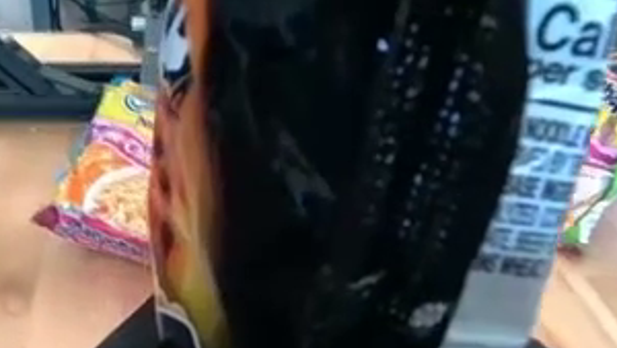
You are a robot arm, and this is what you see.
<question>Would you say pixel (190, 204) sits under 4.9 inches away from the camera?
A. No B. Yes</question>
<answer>B</answer>
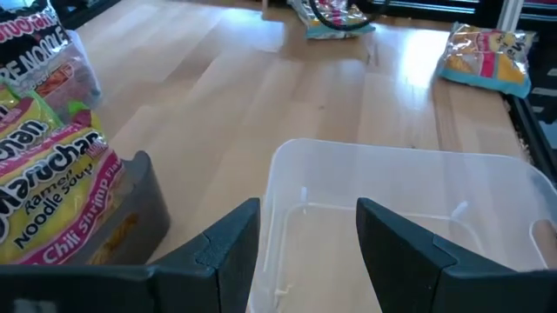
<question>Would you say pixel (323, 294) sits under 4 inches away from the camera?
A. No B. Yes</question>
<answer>A</answer>
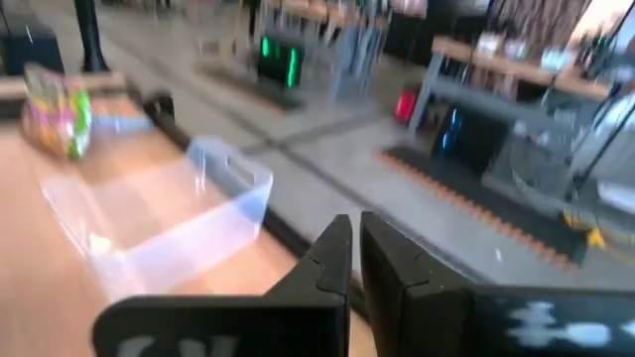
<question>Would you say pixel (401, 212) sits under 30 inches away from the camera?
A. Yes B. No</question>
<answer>B</answer>
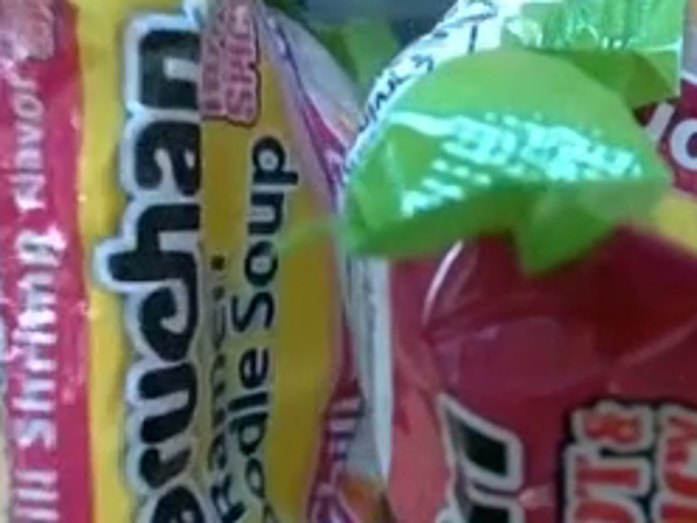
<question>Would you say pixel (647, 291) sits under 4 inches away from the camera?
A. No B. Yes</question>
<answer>B</answer>
